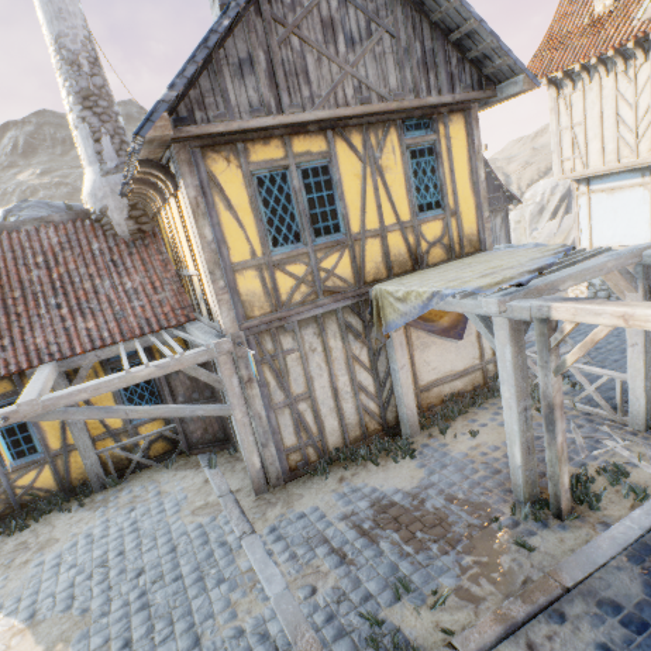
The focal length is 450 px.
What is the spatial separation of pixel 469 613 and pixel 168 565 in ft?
14.3

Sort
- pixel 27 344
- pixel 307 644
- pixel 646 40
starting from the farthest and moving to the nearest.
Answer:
pixel 646 40, pixel 27 344, pixel 307 644

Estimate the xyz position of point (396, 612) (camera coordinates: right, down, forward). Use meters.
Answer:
(0.82, 3.30, 5.02)

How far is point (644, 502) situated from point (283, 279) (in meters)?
6.09

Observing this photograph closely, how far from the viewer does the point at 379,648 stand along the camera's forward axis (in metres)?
4.62

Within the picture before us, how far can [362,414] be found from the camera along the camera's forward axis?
8.67 metres

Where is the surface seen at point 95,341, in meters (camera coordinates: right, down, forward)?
(-4.61, 0.34, 8.99)

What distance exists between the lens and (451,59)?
27.3ft

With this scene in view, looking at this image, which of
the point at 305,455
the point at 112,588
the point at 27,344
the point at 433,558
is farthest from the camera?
the point at 27,344

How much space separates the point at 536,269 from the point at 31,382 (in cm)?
793

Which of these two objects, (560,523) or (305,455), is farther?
(305,455)

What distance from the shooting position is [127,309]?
31.4ft

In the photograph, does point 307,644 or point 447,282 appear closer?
point 307,644

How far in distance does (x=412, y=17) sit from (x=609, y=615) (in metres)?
8.94

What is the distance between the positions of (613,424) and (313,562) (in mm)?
5587

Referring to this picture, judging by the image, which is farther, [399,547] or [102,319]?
[102,319]

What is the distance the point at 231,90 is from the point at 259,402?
4840mm

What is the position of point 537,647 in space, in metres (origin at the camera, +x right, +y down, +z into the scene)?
(2.09, 3.18, 4.30)

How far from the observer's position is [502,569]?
5.29m

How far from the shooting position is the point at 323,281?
7.97 meters

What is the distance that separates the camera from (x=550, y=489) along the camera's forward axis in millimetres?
5868

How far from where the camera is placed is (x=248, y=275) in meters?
7.39

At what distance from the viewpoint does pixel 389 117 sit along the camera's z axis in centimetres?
815
